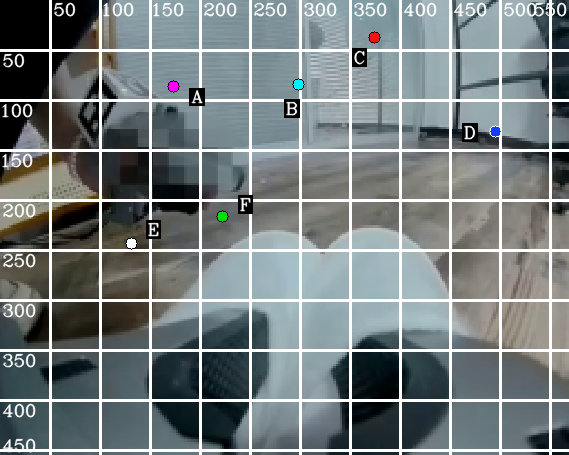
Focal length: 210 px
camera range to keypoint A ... 66.7 centimetres
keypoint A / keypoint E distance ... 66.8 centimetres
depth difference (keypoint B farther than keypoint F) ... 44.6 centimetres
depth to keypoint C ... 87.7 centimetres
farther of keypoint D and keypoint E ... Keypoint D
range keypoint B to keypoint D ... 155.2 centimetres
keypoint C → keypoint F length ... 133.2 centimetres
